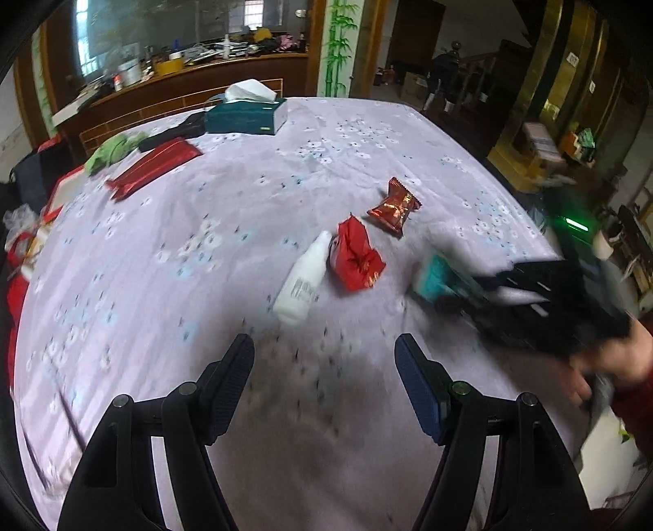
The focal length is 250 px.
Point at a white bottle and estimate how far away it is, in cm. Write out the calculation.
Position in the image: (303, 280)
Edge pixels: (290, 271), (320, 283)
Apparent span = √((320 - 290)² + (283 - 271)²) = 32 px
True span ≈ 2.8 cm
Distance = focal length · true span / apparent span = 250 · 2.8 / 32 = 21.9 cm
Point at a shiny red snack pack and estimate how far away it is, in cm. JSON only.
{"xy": [393, 208], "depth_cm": 27.7}
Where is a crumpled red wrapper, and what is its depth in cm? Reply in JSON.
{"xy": [356, 259], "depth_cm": 21.7}
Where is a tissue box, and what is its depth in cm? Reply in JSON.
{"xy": [245, 114], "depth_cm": 37.6}
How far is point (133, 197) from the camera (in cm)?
29.3
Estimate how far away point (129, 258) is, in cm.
23.3
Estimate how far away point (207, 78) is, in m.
0.653
